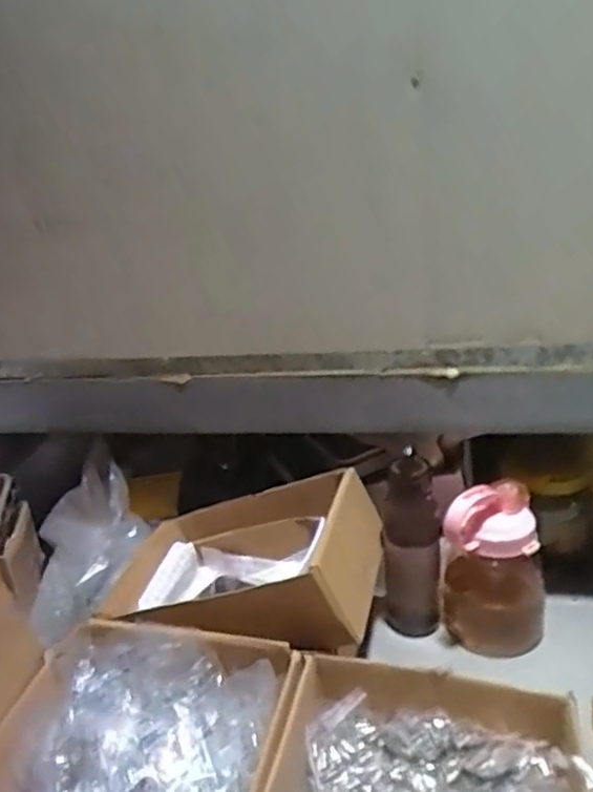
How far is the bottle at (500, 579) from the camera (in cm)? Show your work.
Edge pixels: (484, 484), (499, 657)
Real size: about 20.6 cm
Apparent size = sqrt((499 - 484)^2 + (657 - 484)^2) = 174 px
Focal length: about 670 px
Depth = focal length * real size / apparent size = 670 * 20.6 / 174 = 79.3 cm
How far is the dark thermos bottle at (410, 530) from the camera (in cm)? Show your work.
Edge pixels: (409, 445), (411, 638)
Real size: about 23.8 cm
Apparent size = sqrt((411 - 409)^2 + (638 - 445)^2) = 193 px
Depth = focal length * real size / apparent size = 670 * 23.8 / 193 = 82.6 cm
